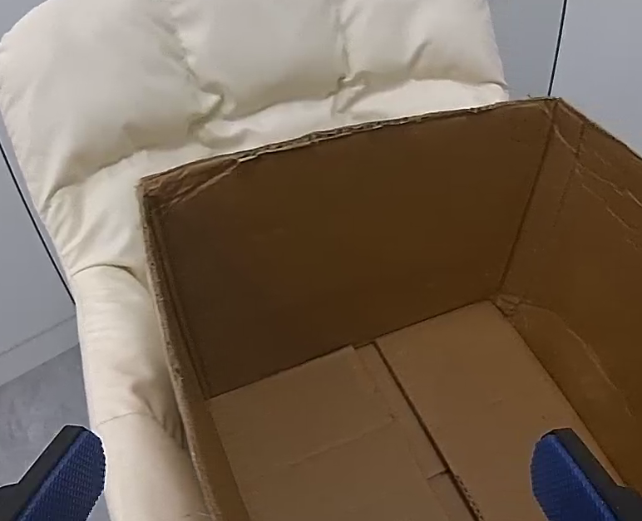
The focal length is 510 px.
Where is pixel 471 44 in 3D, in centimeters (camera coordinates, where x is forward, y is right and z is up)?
(49.0, 15.9, 23.0)

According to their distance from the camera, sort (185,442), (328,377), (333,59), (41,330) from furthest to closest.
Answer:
(41,330) > (333,59) > (328,377) > (185,442)

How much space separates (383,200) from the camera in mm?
329

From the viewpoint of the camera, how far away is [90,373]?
0.306 metres

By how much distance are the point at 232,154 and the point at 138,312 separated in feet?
0.512

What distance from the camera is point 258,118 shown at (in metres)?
0.493

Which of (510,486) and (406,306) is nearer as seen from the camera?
(510,486)

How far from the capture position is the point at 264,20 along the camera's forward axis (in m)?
0.450

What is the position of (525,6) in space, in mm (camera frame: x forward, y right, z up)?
(1194, 559, 703)

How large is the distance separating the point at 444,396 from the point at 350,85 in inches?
12.98

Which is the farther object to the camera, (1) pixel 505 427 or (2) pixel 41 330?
(2) pixel 41 330

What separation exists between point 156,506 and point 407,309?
0.872ft

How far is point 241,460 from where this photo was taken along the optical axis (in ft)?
1.191

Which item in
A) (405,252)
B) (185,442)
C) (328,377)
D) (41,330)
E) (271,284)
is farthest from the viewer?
(41,330)

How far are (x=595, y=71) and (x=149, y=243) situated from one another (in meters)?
1.533

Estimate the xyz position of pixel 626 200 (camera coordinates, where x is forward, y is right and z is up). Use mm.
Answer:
(300, 207, 43)

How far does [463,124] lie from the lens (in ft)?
1.023

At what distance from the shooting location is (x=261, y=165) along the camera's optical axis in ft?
0.902

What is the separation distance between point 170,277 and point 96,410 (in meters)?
0.096

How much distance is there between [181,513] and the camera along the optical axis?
0.239 m

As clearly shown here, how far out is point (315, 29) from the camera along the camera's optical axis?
0.474 metres

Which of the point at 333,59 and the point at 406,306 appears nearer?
the point at 406,306

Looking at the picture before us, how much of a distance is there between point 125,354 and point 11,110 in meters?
0.232
